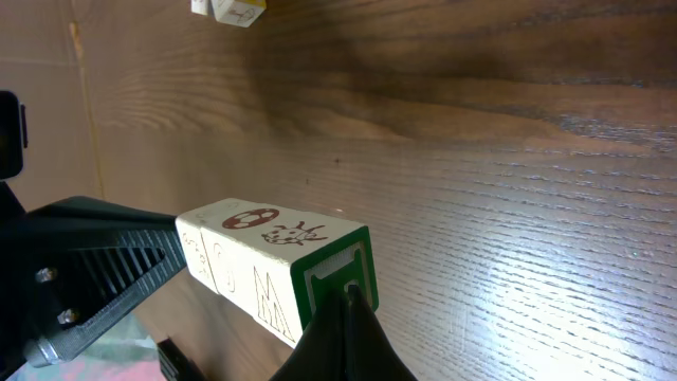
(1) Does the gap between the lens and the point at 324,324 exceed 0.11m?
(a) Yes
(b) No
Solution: b
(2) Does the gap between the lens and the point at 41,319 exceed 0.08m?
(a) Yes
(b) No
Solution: a
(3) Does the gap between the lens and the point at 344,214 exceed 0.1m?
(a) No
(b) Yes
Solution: b
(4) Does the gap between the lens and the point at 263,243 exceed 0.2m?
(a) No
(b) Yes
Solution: a
